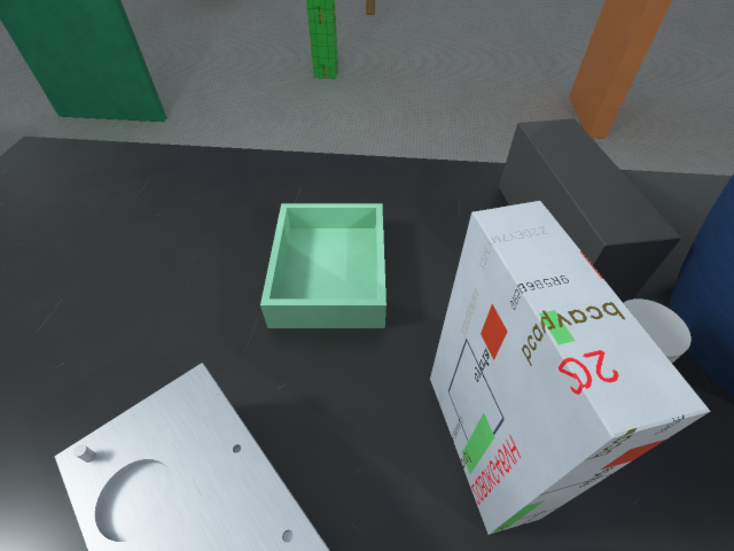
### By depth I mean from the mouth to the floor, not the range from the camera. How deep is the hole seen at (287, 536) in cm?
0.3 cm

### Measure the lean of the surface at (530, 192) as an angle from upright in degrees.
0 degrees

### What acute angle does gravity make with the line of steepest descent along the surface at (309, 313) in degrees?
0 degrees

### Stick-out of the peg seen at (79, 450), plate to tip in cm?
1.0 cm

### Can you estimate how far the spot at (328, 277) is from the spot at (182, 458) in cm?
18.7 cm

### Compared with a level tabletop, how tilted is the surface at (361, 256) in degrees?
0 degrees

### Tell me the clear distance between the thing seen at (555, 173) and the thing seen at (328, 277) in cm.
13.7 cm

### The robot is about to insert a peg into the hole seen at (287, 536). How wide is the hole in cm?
0.5 cm

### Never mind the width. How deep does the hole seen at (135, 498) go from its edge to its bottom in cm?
0.6 cm

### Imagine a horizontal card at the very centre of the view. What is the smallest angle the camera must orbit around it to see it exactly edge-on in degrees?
49 degrees

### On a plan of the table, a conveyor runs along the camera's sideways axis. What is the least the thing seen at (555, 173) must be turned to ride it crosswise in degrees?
7 degrees

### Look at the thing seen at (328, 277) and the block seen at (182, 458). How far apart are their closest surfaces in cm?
6.7 cm

